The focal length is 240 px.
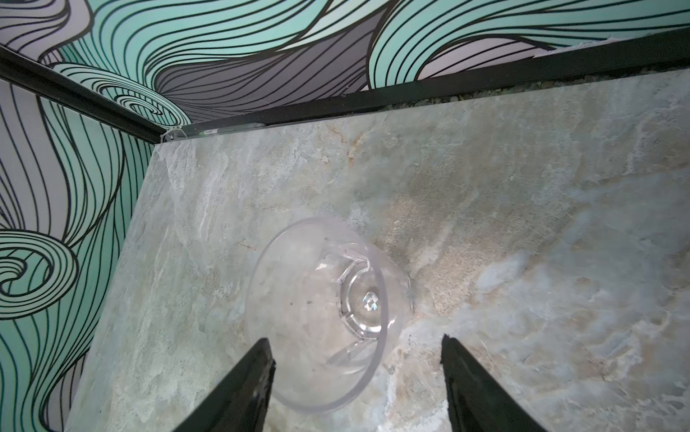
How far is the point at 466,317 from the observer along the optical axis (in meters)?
0.164

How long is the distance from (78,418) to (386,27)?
579mm

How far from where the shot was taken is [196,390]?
0.818ft

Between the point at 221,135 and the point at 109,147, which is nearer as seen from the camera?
the point at 221,135

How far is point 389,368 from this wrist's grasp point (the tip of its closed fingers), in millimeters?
102

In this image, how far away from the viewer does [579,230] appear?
0.149 meters

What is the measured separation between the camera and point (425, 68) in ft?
0.774

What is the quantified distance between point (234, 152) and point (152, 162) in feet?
0.725

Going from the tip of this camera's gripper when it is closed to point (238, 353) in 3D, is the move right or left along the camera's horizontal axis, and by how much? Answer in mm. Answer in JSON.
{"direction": "left", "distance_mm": 111}

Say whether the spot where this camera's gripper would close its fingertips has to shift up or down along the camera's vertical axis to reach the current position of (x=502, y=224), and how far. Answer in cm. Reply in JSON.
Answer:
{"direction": "up", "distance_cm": 4.4}

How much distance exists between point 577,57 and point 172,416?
0.478 m

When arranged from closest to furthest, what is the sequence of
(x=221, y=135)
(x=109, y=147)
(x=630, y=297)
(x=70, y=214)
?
(x=630, y=297), (x=221, y=135), (x=70, y=214), (x=109, y=147)

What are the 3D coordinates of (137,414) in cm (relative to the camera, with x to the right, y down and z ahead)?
(-24.7, 21.5, 27.9)

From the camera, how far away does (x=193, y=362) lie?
0.260m

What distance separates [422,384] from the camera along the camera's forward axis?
16.6 centimetres

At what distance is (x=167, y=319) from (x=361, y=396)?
0.259 m

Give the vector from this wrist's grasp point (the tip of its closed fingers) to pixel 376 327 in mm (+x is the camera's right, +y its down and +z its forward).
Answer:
(19, 31, 92)

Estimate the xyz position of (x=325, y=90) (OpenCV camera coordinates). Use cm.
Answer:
(-3.1, -13.7, 28.9)

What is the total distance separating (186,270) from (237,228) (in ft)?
0.305

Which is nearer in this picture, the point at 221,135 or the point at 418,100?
the point at 418,100

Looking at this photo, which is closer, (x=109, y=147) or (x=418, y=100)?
(x=418, y=100)

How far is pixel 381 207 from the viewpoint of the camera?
209 millimetres

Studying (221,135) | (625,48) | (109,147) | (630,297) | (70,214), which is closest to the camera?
(630,297)

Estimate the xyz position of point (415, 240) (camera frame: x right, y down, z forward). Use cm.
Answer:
(5.1, 2.0, 19.0)

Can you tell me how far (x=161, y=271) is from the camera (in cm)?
32.3

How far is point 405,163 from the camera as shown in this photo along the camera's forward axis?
20.9cm

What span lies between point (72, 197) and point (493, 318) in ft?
1.990
